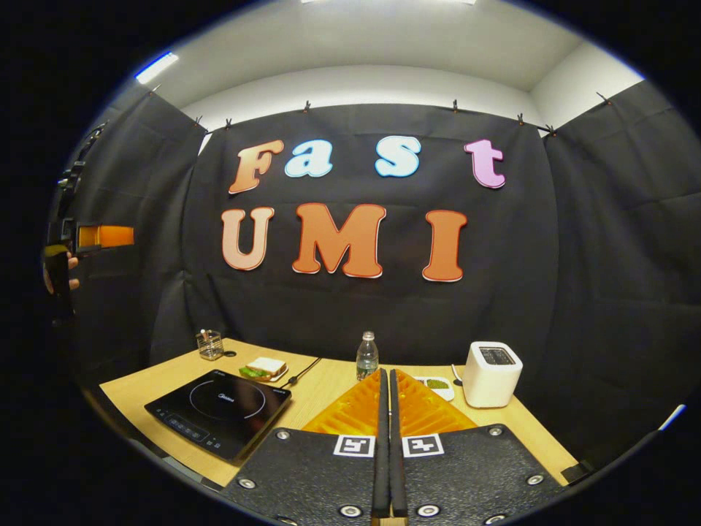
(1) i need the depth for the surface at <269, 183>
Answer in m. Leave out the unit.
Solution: 0.953
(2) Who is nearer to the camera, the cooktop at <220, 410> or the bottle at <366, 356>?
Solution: cooktop
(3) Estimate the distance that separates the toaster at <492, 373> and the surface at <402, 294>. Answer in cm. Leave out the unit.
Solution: 48.9
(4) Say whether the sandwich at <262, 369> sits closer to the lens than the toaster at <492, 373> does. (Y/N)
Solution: N
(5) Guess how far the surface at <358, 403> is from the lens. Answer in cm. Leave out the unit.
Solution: 9.9
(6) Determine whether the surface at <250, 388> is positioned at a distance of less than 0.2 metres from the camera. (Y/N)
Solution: N
